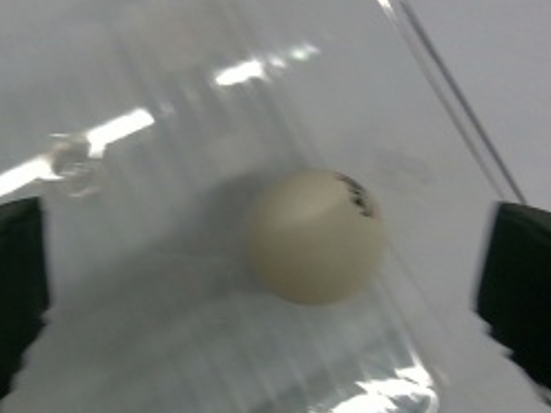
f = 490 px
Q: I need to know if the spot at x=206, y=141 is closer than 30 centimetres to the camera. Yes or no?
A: yes
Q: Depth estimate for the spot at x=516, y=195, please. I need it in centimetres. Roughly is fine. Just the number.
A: 19
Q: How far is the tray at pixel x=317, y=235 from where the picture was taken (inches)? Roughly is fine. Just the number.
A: 6
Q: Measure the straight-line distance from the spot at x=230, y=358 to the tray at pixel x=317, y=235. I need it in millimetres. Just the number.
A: 52
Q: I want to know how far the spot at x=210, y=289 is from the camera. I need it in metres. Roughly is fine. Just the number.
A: 0.16
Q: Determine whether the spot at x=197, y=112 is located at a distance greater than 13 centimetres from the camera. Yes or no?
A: yes
